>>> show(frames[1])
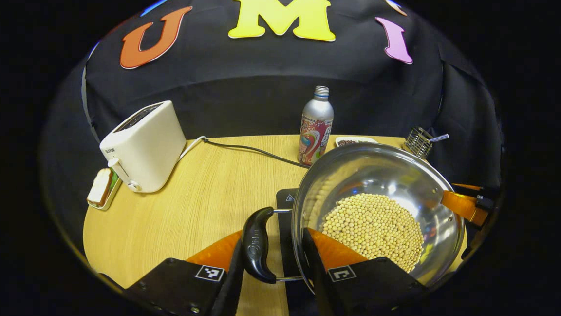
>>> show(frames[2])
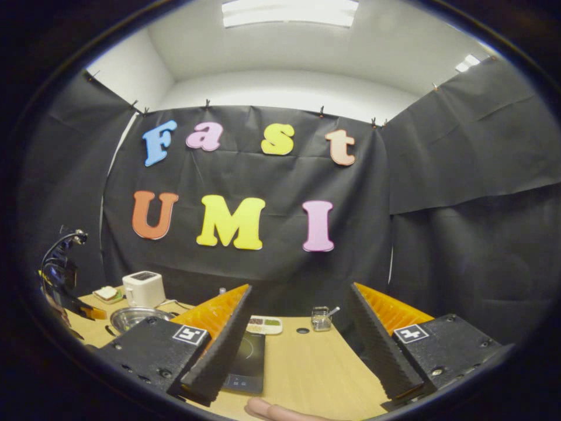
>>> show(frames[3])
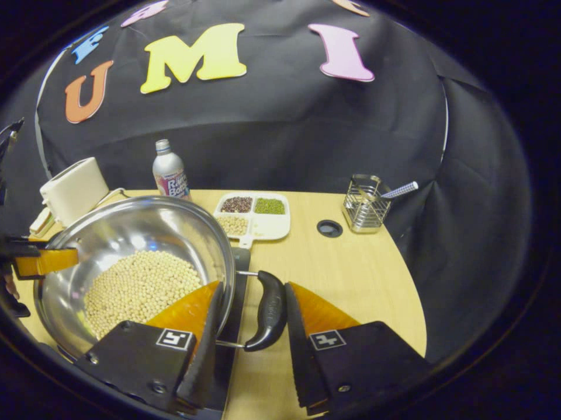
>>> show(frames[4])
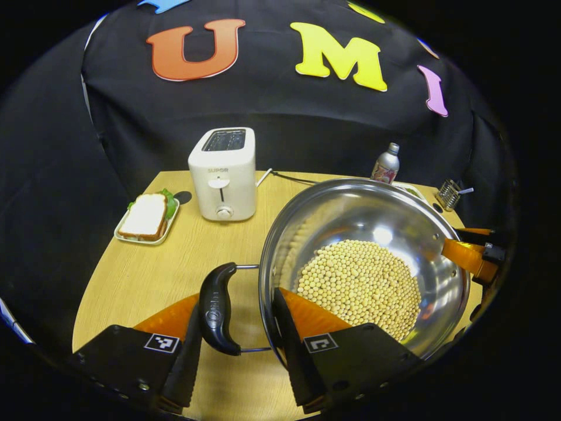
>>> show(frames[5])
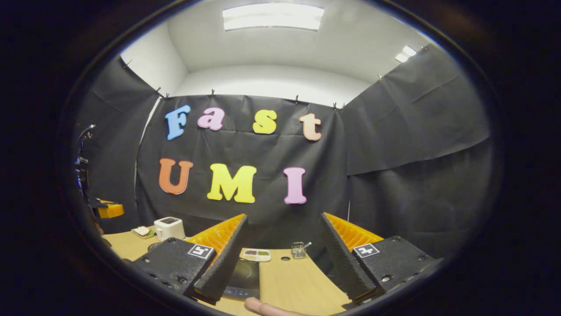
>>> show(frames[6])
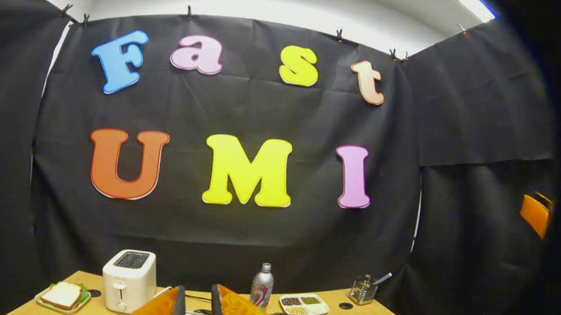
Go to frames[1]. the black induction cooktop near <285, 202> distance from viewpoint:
25.3 cm
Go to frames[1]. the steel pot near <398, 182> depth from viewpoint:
19.9 cm
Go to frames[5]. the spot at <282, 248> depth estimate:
89.2 cm
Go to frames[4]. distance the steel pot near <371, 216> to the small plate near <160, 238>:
35.5 cm
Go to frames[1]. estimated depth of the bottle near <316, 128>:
27.3 cm
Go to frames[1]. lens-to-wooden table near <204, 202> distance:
25.0 cm
